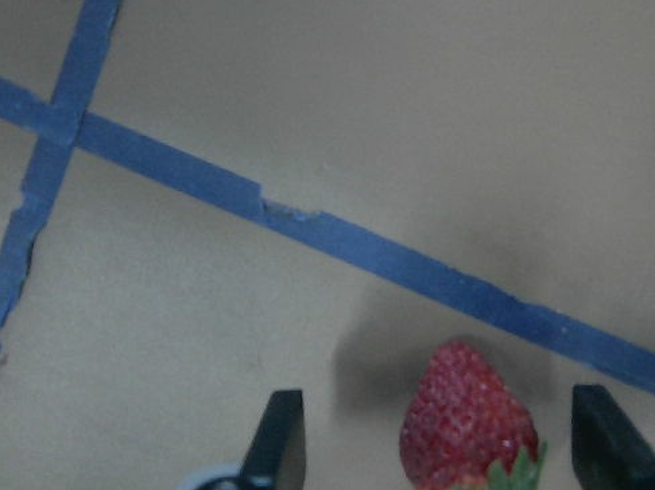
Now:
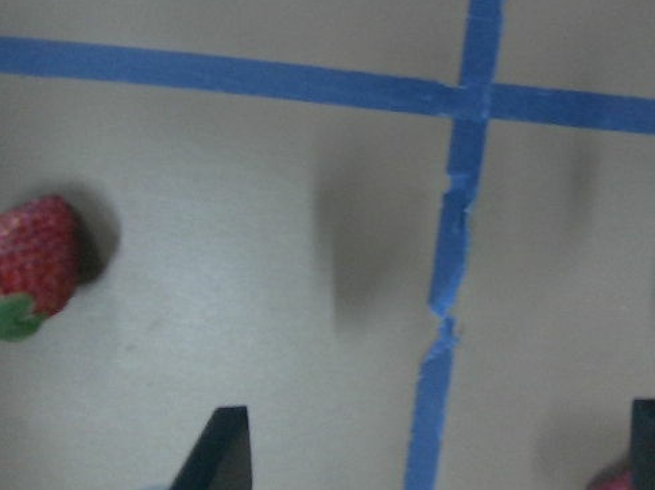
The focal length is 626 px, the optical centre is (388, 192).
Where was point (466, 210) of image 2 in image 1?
[34, 235]
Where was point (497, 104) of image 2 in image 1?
[86, 133]
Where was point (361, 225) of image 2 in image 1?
out of view
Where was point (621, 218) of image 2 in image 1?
[190, 292]
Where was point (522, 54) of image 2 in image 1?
[121, 89]
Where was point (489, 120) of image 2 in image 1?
[75, 148]
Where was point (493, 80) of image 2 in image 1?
[87, 107]
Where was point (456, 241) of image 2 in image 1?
[16, 264]
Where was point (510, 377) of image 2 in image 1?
[44, 422]
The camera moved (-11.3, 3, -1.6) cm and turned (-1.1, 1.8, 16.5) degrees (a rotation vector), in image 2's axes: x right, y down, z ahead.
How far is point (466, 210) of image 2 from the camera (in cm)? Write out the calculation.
In image 1: (34, 235)
Lens distortion: small
Corrected for the turn = (34, 235) rotated by (1.1, -1.8, -16.5) degrees = (35, 327)
Parallax in x = 35 - 466 = -431 px
Pixels from centre = 35 - 388 = -353 px
Depth = (focal length * move right - pixels from centre * move ahead) / parallax = (626 * (-11.3) - (-353) * (-1.6)) / (-431) = (-7073.8 - 564.8) / (-431) = -7638.6 / (-431) = 17.7 cm
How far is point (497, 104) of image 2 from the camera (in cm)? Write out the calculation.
In image 1: (86, 133)
Lens distortion: small
Corrected for the turn = (86, 133) rotated by (1.1, -1.8, -16.5) degrees = (55, 213)
Parallax in x = 55 - 497 = -442 px
Pixels from centre = 55 - 388 = -333 px
Depth = (focal length * move right - pixels from centre * move ahead) / parallax = (626 * (-11.3) - (-333) * (-1.6)) / (-442) = (-7073.8 - 532.8) / (-442) = -7606.6 / (-442) = 17.2 cm
